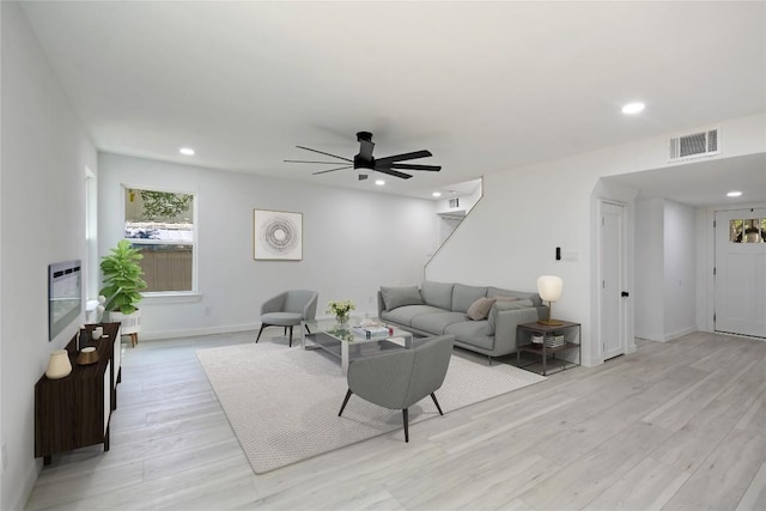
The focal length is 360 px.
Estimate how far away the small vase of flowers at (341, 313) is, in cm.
442.6
